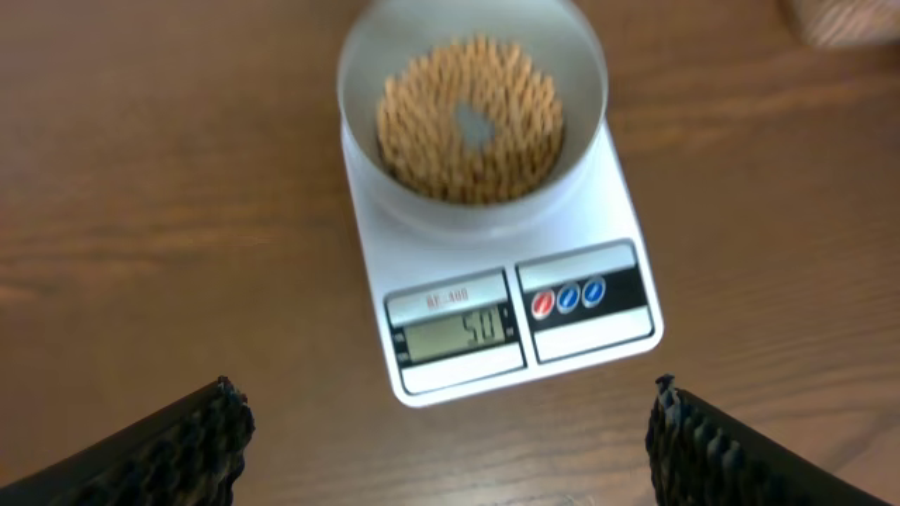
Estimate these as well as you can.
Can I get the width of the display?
0.019m
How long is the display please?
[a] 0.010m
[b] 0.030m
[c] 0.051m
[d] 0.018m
[c] 0.051m
